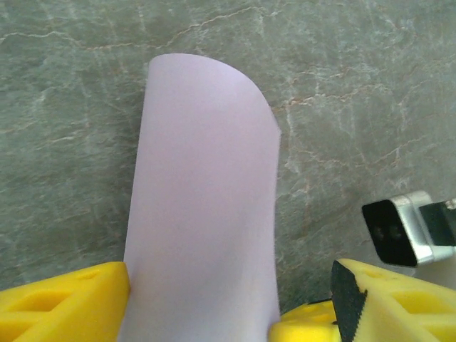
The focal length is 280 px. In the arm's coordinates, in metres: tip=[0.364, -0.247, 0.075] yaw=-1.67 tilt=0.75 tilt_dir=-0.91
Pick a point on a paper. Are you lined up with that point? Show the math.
Paper: pixel (203, 199)
Going straight down, the gripper lands at: (202, 262)
Error right in the image ~ 0.001 m
Error up in the image ~ 0.024 m
Image right, in the arm's axes = (cos(yaw), sin(yaw)) = (cos(-1.67), sin(-1.67)) = (-0.099, -0.995)
Image up, in the arm's axes = (-sin(yaw), cos(yaw)) = (0.995, -0.099)
Move = error right * image right + error up * image up = 0.001 * (-0.099, -0.995) + 0.024 * (0.995, -0.099) = (0.024, -0.003) m
Goal = tip + move = (0.364, -0.247) + (0.024, -0.003) = (0.388, -0.250) m
Length of the move = sqrt(0.024**2 + (-0.003)**2) = 0.024 m
Lined up (within 0.02 m)? 0.024 >= 0.02, so no
